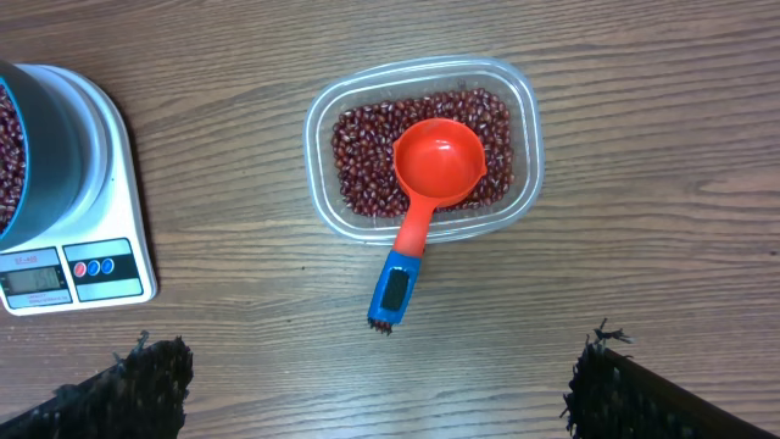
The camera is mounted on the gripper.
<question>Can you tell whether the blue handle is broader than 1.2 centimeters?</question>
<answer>yes</answer>
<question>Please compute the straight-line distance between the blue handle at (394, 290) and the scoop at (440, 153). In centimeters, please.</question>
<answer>10.4 centimeters</answer>
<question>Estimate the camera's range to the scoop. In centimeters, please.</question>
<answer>28.6 centimeters</answer>
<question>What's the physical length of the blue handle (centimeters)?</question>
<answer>4.3 centimeters</answer>
